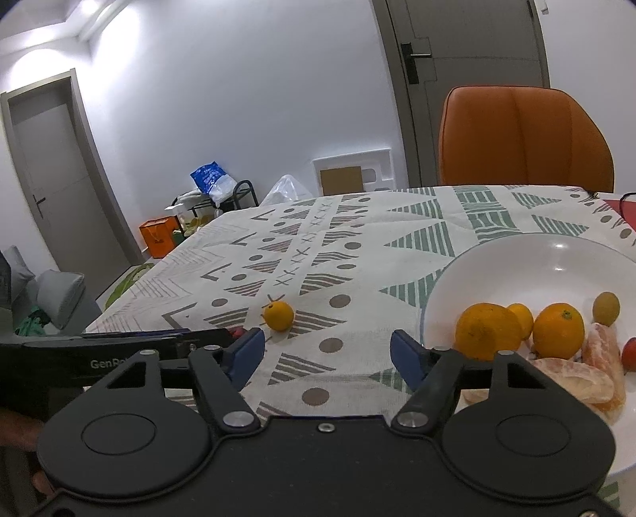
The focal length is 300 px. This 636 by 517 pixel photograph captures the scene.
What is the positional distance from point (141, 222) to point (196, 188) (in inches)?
34.65

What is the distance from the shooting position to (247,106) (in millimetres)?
1645

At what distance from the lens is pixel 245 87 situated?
1.57 metres

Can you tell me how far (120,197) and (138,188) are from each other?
0.711ft

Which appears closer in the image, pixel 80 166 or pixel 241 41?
pixel 241 41

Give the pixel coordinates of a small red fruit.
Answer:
[629, 354]

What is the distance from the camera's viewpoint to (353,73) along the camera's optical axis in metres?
1.38

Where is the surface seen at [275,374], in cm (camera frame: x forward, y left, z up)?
(21.3, 3.9, -8.5)

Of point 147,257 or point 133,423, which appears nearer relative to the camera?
point 133,423

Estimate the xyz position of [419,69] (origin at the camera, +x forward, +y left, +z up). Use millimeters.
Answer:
(1265, -488, 1017)

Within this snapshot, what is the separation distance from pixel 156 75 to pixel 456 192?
2300mm

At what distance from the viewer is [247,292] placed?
0.31m

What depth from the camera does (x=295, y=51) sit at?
4.513 ft

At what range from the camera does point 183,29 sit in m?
1.38

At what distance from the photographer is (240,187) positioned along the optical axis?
1950 mm

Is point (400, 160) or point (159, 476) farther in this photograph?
point (400, 160)

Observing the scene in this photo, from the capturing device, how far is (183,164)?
2.01 meters

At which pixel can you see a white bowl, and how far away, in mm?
[517, 255], 211 mm

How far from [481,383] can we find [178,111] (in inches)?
91.46
